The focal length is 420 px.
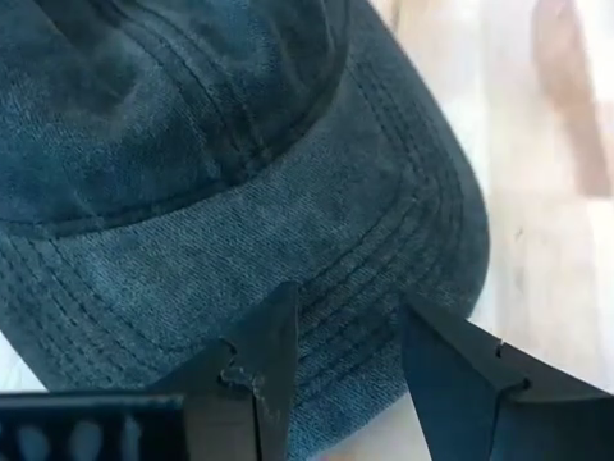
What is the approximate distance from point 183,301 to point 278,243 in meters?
0.035

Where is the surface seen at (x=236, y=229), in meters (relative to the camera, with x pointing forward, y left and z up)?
(0.137, 0.023, 0.000)

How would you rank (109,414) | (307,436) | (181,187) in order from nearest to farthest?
(109,414), (307,436), (181,187)

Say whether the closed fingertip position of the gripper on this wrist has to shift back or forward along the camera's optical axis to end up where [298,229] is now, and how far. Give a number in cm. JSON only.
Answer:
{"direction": "forward", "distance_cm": 2.8}

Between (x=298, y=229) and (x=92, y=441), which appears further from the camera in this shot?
(x=298, y=229)

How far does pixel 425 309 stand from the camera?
0.091 m

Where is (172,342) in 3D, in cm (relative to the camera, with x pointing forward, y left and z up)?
(12.7, 4.1, -3.4)

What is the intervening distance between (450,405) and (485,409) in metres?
0.012

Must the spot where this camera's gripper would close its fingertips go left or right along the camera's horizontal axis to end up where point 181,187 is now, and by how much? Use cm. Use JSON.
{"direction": "left", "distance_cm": 5.4}

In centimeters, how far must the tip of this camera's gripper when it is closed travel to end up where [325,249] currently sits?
3.1

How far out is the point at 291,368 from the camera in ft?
0.313

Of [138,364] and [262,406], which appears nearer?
[262,406]

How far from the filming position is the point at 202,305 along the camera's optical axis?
0.428ft

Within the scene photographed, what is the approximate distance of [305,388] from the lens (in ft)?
0.389

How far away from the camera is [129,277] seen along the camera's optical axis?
0.134 meters

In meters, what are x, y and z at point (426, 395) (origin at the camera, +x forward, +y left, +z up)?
(0.085, -0.025, -0.034)

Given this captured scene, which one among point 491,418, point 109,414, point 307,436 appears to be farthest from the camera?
point 307,436

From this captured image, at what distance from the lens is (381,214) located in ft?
0.461

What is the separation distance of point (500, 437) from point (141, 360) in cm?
10.3

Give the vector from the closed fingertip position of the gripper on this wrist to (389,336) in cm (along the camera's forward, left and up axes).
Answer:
(1.7, -1.4, -1.2)

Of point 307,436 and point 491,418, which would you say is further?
point 307,436

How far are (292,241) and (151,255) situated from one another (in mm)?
46

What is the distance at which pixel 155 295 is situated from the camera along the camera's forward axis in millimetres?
132

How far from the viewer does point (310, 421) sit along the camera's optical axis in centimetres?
11.6

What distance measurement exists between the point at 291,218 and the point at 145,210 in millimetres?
49

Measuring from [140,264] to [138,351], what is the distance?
2.8 centimetres

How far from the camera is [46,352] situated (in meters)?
0.128
